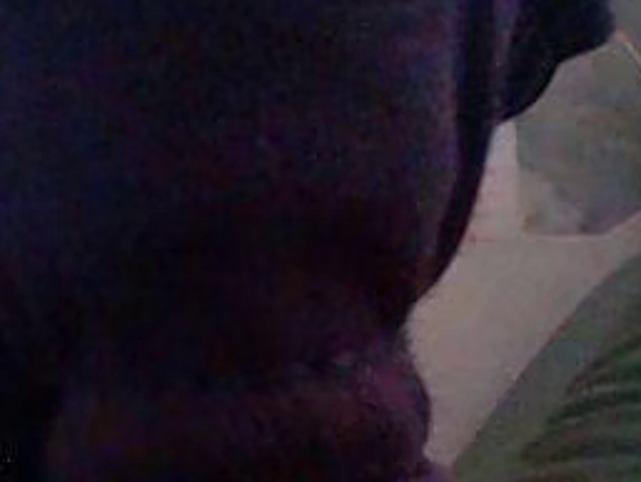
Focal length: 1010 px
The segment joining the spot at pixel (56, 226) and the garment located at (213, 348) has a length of 1.2 centimeters.
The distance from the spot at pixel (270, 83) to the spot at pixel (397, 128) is 0.8 centimeters.
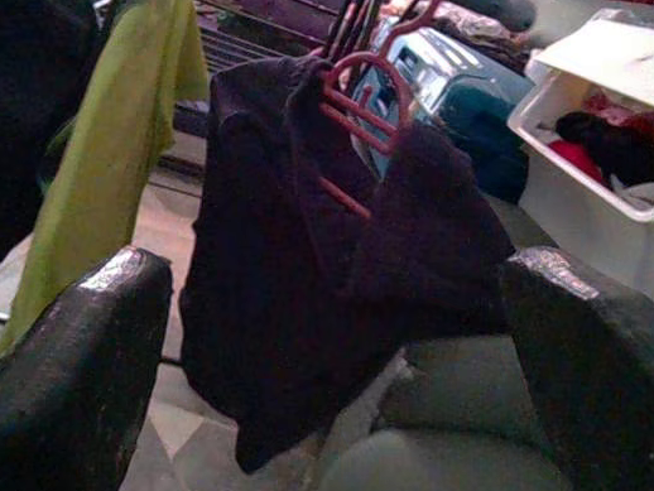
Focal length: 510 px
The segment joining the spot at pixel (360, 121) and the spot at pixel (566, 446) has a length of 35.1 centimeters.
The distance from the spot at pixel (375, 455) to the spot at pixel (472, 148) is 49.6 centimeters.
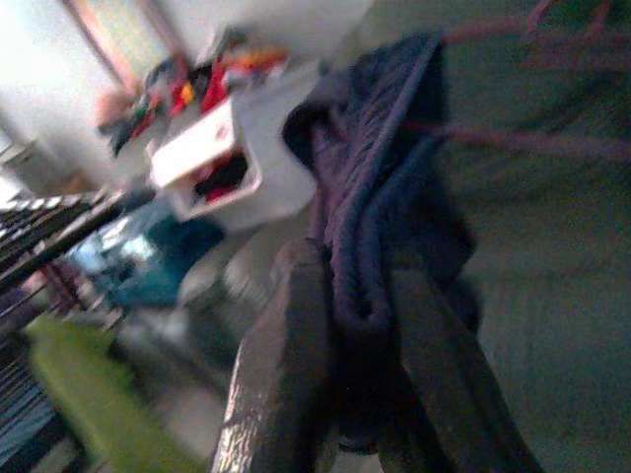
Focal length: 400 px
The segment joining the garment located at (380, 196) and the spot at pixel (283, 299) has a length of 3.6 centimeters.
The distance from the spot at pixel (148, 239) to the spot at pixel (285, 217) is 35.8 centimeters.
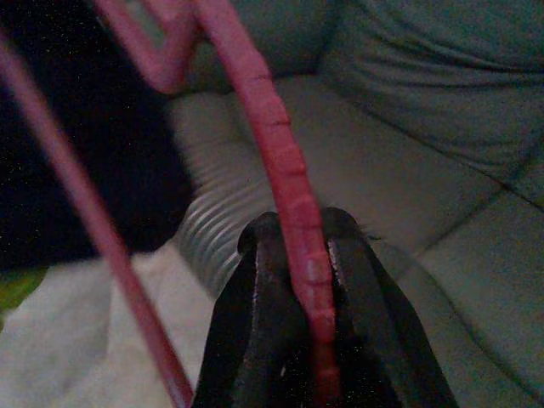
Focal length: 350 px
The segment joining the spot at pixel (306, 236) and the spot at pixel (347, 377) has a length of 2.6 centimeters.
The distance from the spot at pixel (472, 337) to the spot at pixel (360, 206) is 22.5 centimeters.
